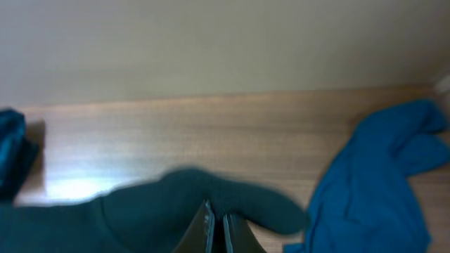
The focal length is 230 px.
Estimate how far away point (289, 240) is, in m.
0.441
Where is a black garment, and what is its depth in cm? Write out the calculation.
Pixel: (17, 150)
Edges: (18, 113), (18, 190)
Apparent span = 190 − 113 = 77 px
True span ≈ 20.5 cm
Distance = focal length × true span / apparent span = 230 × 20.5 / 77 = 61.2 cm
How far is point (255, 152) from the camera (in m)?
0.545
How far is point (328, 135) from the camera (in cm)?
54.8
